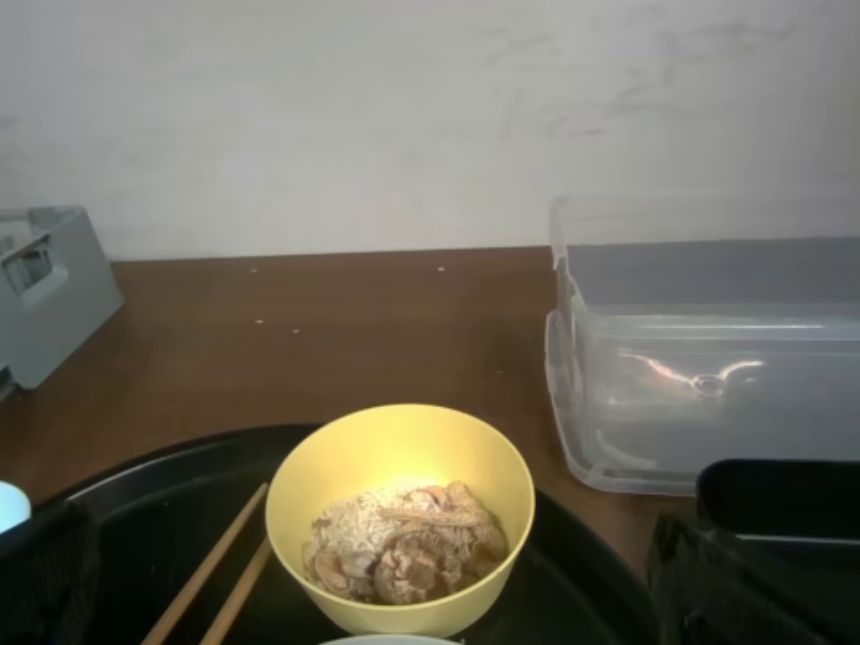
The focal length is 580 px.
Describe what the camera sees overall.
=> A brown tabletop stands against a pale, slightly marked wall. A black round tray near the front holds a yellow container of food and a pair of wooden sticks that look like chopsticks. A clear plastic container is on the right, a grey plastic bin or basket is on the left, and dark gripper parts show at the lower edges.
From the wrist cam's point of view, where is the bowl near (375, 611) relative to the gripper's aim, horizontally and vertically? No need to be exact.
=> Shift it 0 cm to the right and 12 cm down.
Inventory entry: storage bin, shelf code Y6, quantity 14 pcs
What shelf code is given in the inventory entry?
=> Y6
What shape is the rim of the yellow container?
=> Round
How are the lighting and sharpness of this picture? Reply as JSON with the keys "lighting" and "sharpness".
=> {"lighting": "fairly dim indoor light, with a bright patch inside the yellow container", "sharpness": "somewhat soft"}
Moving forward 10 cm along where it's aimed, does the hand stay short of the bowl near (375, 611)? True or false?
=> false
